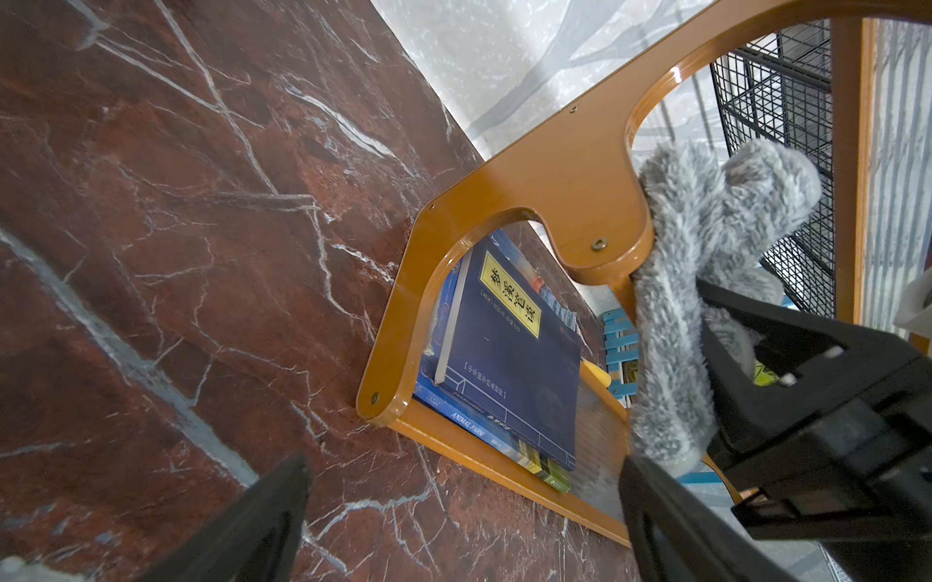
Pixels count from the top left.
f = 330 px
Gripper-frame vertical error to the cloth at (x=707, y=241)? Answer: up by 38 millimetres
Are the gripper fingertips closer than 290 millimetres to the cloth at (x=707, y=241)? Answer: yes
